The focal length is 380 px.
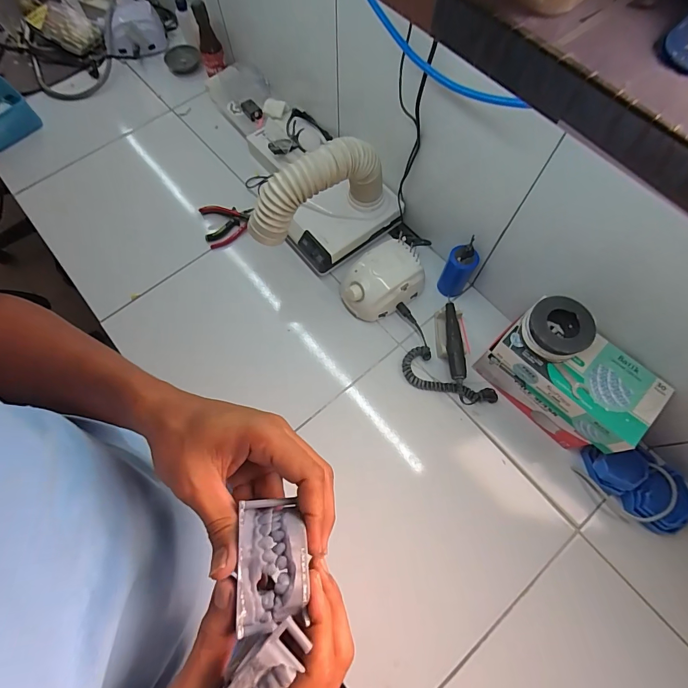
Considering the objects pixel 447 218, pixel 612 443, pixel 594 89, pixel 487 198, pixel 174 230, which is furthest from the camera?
pixel 174 230

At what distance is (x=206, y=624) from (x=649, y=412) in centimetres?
55.8

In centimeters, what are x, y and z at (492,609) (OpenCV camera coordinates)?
(21.3, 37.9, 54.3)

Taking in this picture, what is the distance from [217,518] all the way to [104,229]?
81.4 centimetres

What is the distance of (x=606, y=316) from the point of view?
25.45 inches

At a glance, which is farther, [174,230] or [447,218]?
[174,230]

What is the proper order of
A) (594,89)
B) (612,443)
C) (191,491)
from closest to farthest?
(594,89), (191,491), (612,443)

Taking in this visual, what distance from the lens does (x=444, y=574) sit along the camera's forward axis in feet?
1.909

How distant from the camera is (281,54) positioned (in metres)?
0.777

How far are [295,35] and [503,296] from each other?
624 mm

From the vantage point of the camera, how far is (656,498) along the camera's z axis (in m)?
0.558

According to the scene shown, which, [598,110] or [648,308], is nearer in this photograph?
[598,110]

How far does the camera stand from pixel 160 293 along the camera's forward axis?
2.406 feet

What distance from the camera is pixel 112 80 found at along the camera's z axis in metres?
0.834

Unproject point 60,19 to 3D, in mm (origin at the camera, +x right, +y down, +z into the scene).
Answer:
(-616, -704, 825)

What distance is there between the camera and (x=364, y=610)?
57.2 cm

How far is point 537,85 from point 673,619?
30.01 inches

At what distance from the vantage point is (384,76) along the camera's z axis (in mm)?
722

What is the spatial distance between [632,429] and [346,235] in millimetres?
520

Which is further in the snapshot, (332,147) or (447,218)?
(447,218)

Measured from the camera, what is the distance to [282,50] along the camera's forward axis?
76.3cm

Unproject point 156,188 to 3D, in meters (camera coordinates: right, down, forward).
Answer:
(-0.448, -0.371, 0.906)

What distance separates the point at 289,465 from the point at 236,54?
36.41 inches
